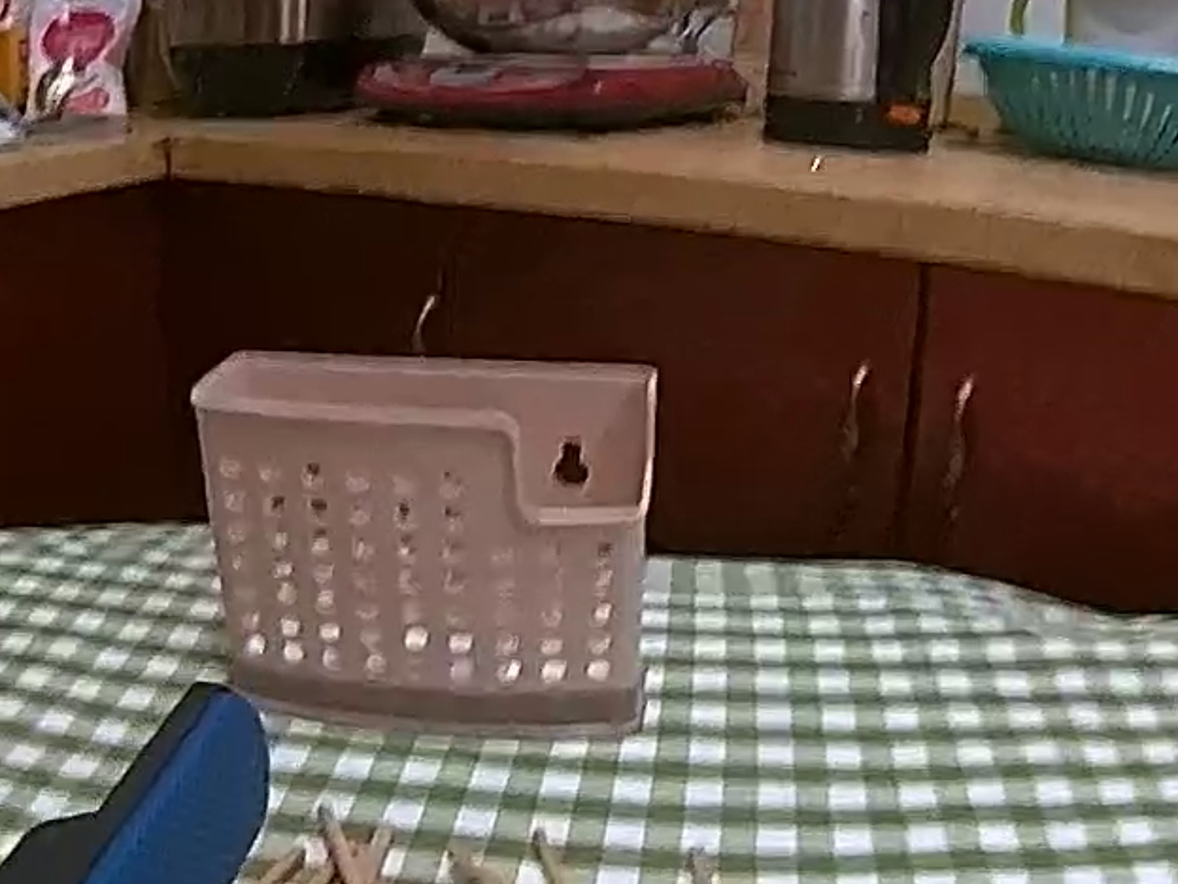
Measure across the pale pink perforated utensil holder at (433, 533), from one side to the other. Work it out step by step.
True size ≈ 15.1 cm
Opposite edges: (411, 717), (425, 361)
Size in pixels = √((425 - 411)² + (717 - 361)²) = 356 px
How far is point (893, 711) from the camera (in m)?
0.500
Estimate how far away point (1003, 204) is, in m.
0.727
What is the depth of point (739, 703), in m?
0.505
